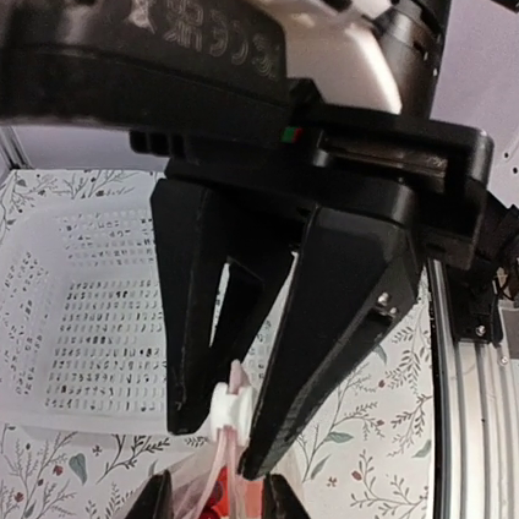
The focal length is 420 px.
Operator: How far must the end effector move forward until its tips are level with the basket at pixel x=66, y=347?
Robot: 0.328m
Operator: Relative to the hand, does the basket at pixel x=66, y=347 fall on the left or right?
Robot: Left
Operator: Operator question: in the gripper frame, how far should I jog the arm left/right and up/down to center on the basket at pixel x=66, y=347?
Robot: Left by 0.180m; down by 0.187m
